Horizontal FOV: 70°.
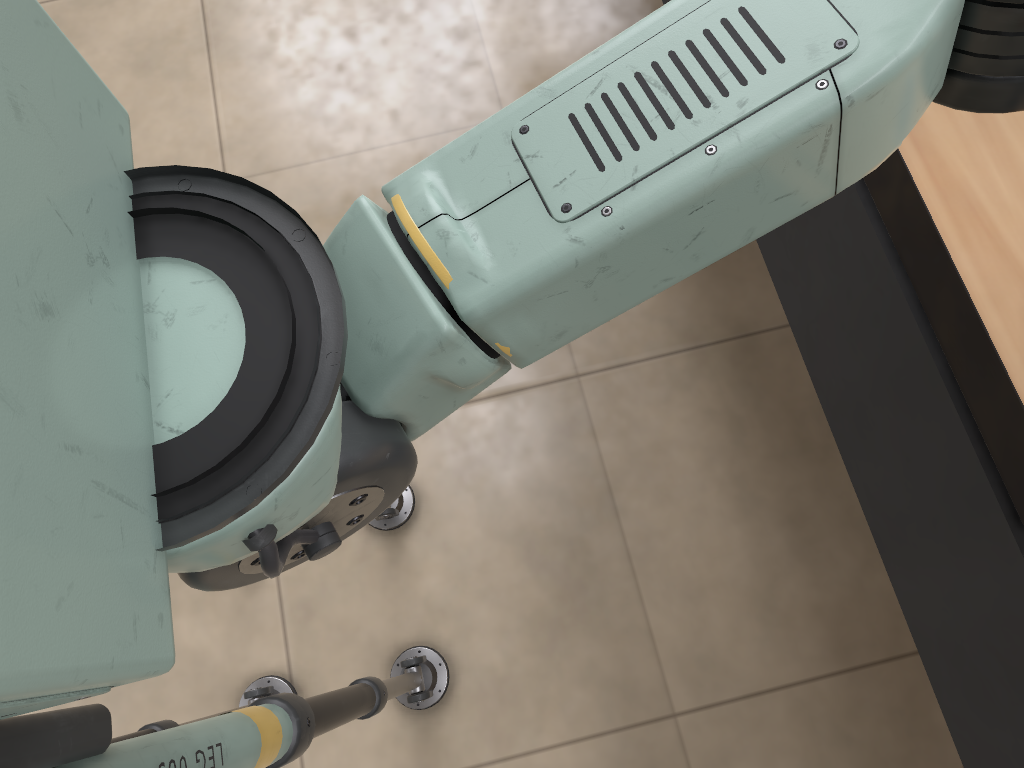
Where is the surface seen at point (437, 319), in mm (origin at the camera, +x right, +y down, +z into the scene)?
(-28, -24, 268)

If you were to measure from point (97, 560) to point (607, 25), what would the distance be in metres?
1.69

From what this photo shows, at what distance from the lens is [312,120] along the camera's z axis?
156.7cm

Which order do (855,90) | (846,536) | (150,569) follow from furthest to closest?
(846,536)
(855,90)
(150,569)

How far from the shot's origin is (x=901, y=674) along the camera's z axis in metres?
1.18

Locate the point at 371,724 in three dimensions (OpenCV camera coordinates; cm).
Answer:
(-23.0, 55.8, 118.8)

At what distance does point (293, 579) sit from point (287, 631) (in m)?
0.09

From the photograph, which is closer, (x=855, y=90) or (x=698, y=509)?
(x=855, y=90)

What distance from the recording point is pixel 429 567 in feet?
4.14

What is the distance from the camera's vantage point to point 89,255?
0.21 metres

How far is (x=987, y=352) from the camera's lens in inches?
18.42

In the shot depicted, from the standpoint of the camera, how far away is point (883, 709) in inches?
45.86

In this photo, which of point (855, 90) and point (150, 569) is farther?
point (855, 90)

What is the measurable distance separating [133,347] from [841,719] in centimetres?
126.3

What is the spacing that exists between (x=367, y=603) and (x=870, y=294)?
0.97 meters

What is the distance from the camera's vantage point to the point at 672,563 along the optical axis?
124.9 cm

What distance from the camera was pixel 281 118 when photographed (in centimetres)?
157.2

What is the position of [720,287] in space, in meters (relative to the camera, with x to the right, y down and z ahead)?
(0.404, -0.187, 1.406)

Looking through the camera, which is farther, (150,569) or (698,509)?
(698,509)

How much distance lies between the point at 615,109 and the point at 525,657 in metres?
1.10

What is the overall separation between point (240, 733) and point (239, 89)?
1.49 metres

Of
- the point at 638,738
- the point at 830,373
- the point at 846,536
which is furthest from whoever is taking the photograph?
the point at 846,536

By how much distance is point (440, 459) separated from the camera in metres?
1.32
